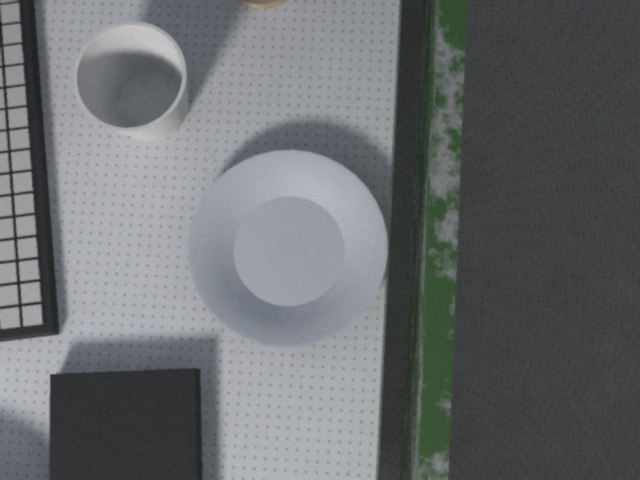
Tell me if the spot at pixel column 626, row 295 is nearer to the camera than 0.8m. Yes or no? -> no
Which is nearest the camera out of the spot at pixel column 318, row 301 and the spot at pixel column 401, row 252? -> The spot at pixel column 318, row 301 is closer to the camera.
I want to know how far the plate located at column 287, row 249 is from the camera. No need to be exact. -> Depth: 0.90m.
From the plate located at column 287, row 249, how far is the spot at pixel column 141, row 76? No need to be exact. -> 0.20m
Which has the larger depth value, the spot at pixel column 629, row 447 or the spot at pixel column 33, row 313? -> That's the spot at pixel column 629, row 447.
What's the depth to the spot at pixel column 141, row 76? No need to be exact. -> The camera is 0.94m from the spot at pixel column 141, row 76.
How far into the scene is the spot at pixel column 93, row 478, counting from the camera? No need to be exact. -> I'd estimate 0.87m.
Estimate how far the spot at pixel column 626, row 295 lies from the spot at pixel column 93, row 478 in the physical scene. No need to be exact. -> About 0.95m apart.
